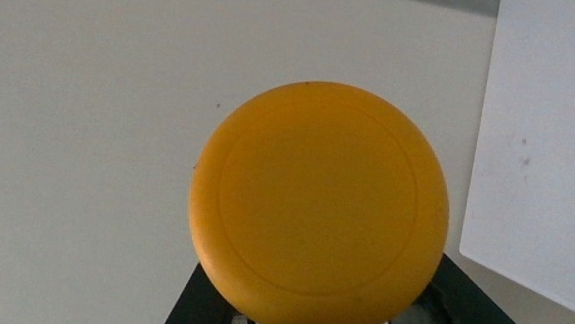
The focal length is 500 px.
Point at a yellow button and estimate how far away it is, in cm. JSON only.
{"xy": [319, 207], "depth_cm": 6.7}
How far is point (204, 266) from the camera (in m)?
0.068
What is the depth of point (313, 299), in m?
0.063
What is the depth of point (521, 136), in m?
0.663
